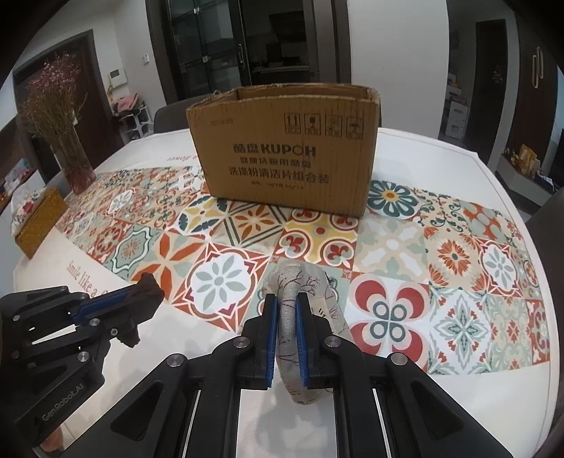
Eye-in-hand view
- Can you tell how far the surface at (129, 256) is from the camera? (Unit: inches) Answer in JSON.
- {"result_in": 10.7}
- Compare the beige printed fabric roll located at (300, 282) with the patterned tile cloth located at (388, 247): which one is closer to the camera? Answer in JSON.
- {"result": "beige printed fabric roll"}
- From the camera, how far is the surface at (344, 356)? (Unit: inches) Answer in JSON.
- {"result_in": 2.8}
